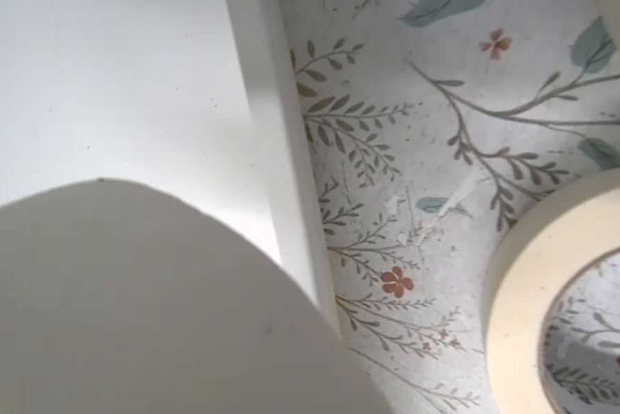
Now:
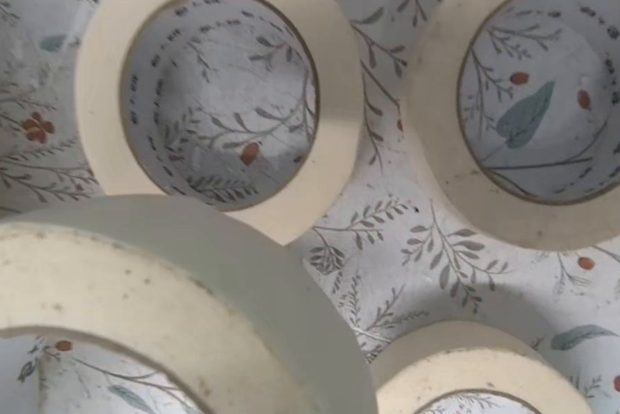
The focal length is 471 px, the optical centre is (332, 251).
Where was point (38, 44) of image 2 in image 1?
[415, 202]
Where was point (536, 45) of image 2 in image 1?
out of view
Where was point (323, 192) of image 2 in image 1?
out of view
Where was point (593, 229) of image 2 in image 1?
out of view
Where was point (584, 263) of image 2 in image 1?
out of view
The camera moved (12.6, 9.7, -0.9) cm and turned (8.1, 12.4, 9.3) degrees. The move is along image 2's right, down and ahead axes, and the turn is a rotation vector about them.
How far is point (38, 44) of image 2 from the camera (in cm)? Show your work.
Same point in image 1: (415, 202)
Lens distortion: small, but non-square pixels can throw off triangulation
Depth by eye ≈ 21.8 cm
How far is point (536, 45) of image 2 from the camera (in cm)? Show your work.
Same point in image 1: out of view, so can't triangulate
Depth by eye ≈ 21.5 cm
